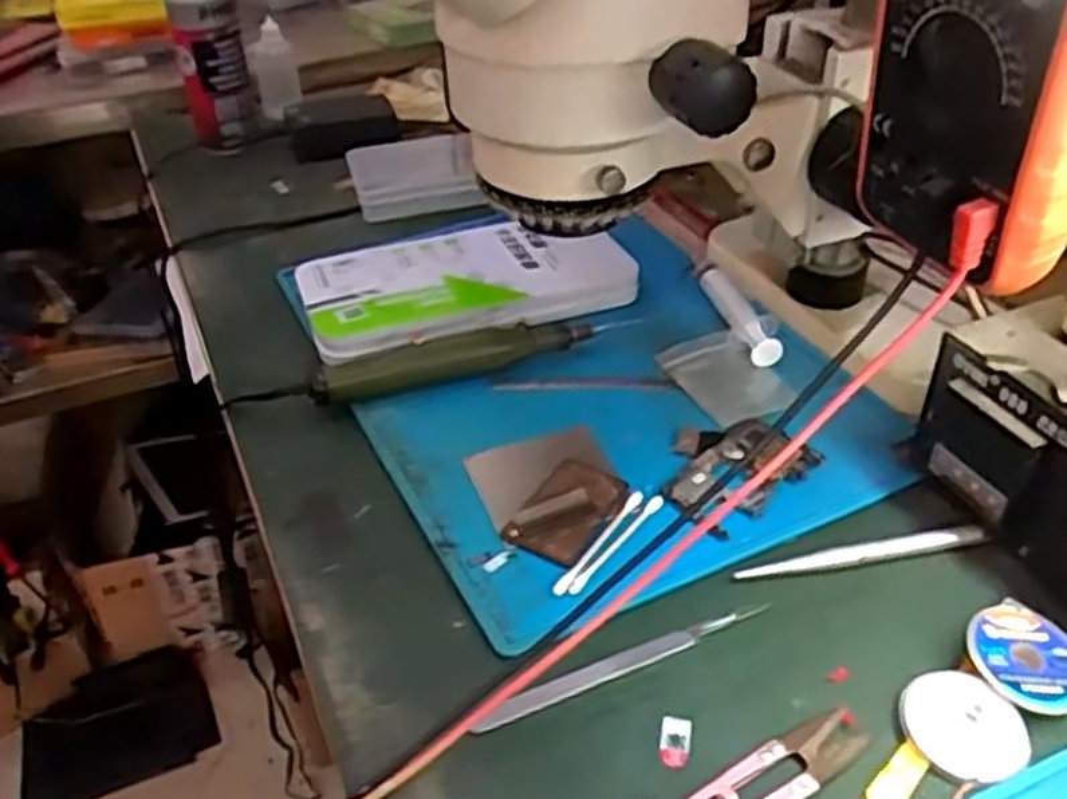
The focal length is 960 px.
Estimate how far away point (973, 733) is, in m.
0.35
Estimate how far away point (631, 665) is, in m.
0.38
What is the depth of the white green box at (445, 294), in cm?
58.7
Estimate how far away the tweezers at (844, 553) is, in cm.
42.4
